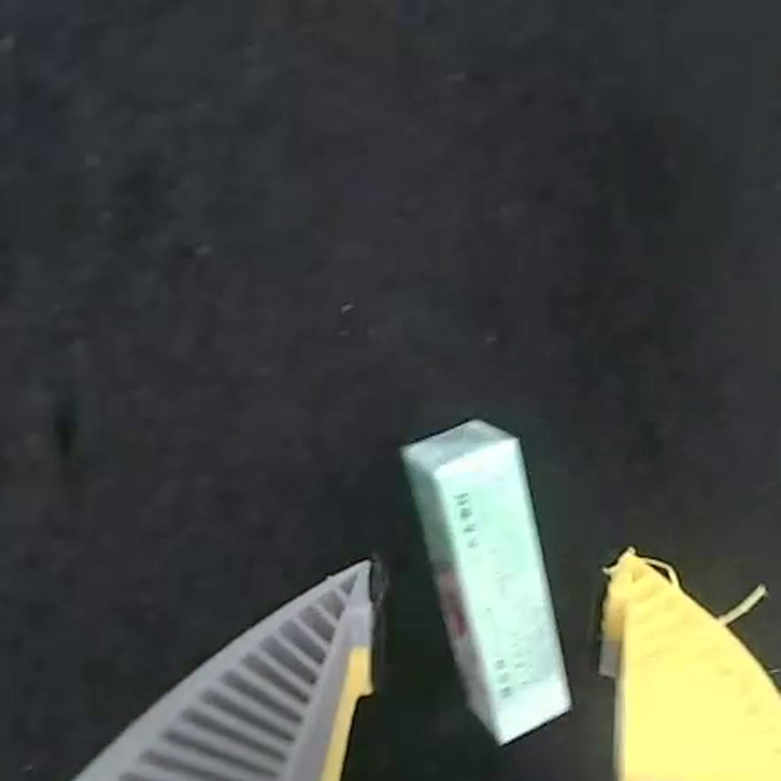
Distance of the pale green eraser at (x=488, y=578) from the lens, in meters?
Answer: 0.154 m
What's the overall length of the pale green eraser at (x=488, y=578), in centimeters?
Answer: 6.4 cm
